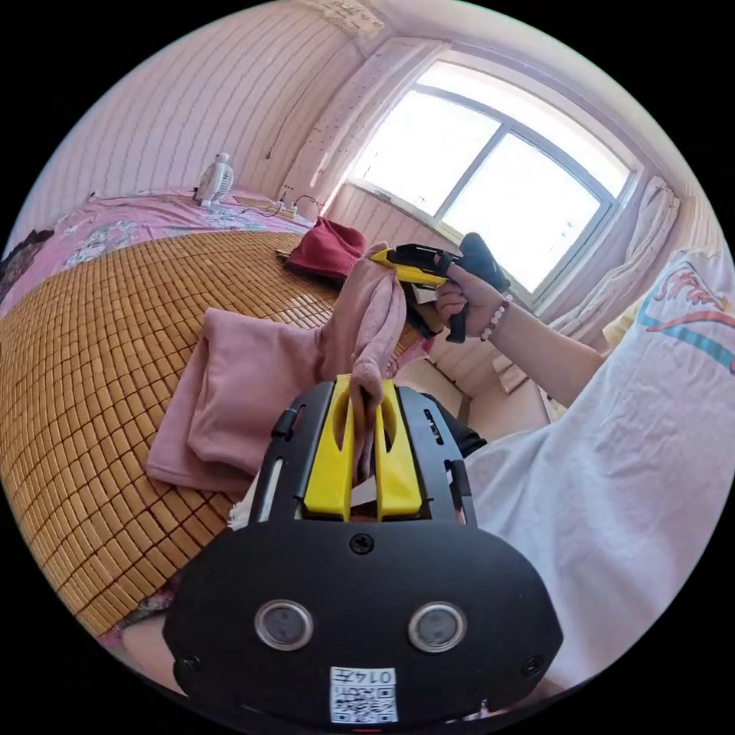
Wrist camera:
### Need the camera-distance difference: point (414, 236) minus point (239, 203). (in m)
0.62 m, approximately.

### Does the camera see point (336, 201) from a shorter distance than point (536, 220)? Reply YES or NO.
NO.

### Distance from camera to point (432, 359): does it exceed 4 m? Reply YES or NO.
NO.

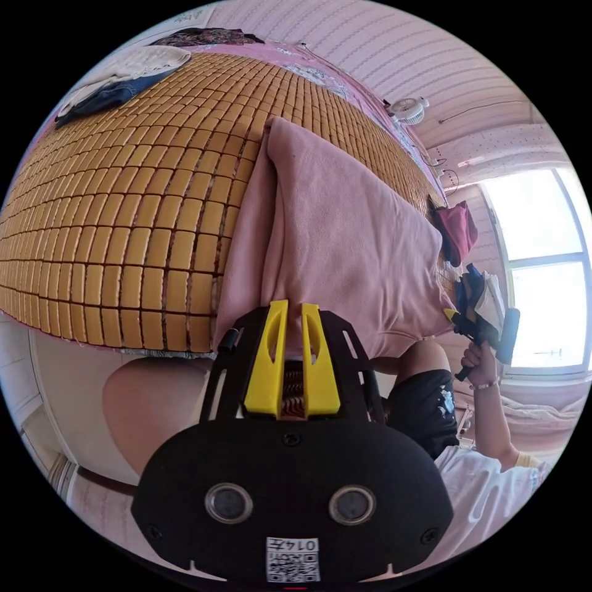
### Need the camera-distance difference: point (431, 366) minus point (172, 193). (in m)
0.27 m, approximately.

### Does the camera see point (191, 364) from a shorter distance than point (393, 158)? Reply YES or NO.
YES.

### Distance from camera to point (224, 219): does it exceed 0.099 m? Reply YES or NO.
YES.

